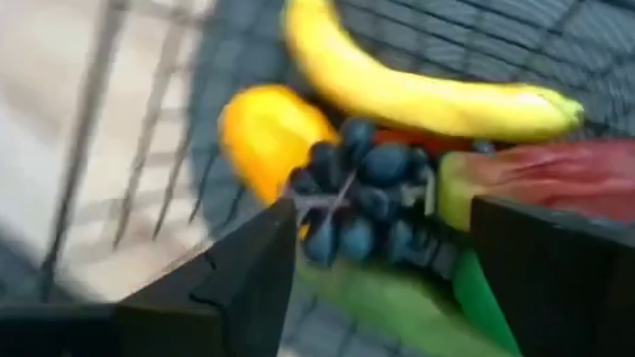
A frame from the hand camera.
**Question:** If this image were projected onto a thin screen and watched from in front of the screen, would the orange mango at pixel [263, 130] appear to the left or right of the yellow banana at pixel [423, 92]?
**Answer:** Left.

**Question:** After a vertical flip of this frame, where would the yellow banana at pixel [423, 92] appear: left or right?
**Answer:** Right.

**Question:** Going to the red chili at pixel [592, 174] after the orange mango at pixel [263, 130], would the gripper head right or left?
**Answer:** Right.

